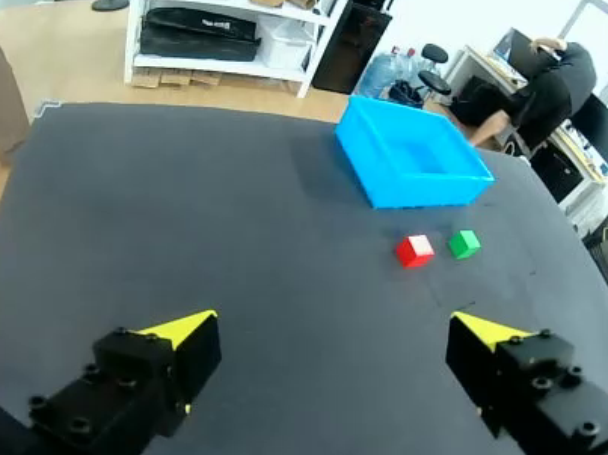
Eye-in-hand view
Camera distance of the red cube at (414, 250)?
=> 0.35 m
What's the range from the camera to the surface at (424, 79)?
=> 2.08 m
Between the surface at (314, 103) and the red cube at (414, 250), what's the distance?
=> 1.79 m
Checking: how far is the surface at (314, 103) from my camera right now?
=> 1.93 m
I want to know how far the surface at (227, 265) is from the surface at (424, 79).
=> 2.33 m
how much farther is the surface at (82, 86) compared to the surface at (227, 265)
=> 1.04 m
